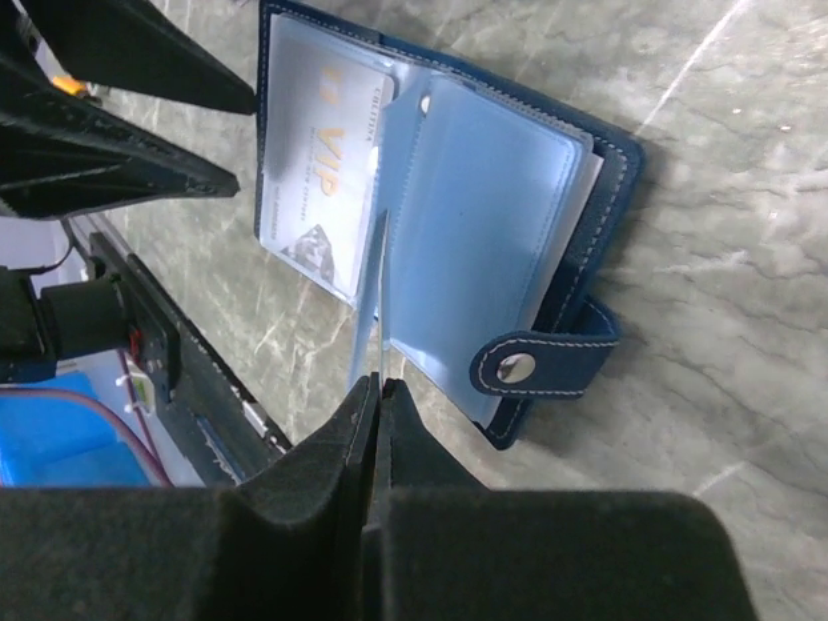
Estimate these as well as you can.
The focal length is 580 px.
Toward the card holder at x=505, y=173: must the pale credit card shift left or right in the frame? right
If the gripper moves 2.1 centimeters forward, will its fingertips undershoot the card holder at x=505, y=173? yes
